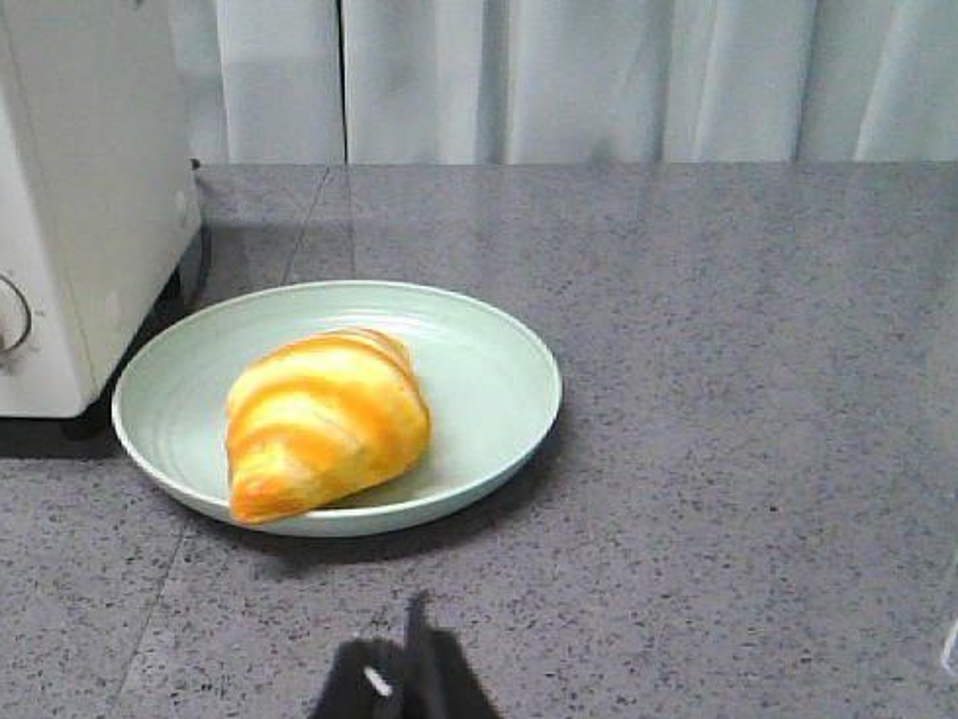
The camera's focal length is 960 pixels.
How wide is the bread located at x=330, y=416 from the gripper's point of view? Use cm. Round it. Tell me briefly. Probably around 8 centimeters.
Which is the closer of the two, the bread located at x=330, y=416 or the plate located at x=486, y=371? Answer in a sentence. The bread sits closer.
